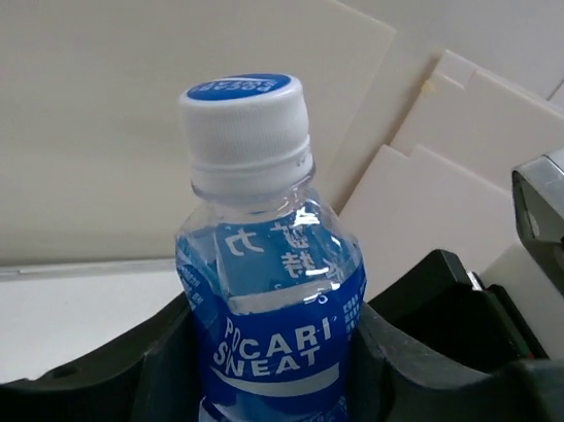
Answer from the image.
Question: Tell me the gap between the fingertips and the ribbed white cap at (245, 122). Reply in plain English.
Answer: Straight-line range from the fingertips to the ribbed white cap at (245, 122): 2.9 in.

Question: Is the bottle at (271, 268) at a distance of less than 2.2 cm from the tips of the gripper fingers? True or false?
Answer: False.

